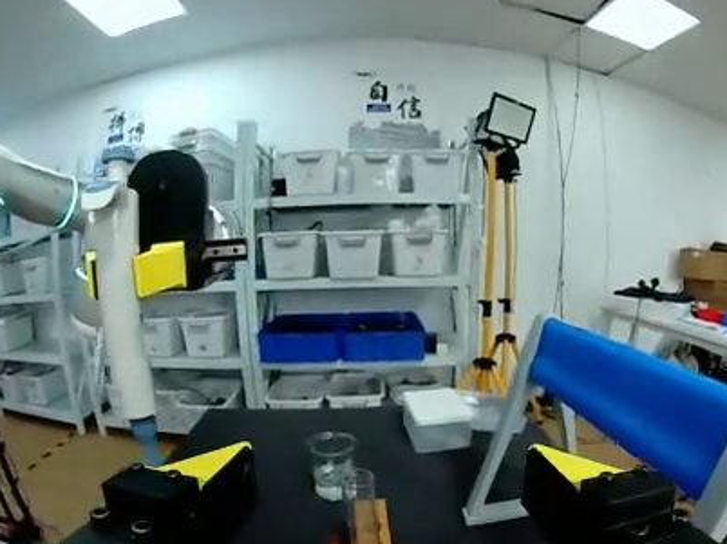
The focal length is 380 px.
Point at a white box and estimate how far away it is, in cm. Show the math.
Location: (351, 250)
Endpoints: (328, 253), (380, 253)
Size in the image = 380 - 328 = 52 px
Real size ≈ 25.1 cm
Distance = focal length · real size / size in the image = 380 · 25.1 / 52 = 183.4 cm
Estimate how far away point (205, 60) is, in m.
2.060
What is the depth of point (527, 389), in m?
0.400
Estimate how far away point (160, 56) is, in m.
1.906
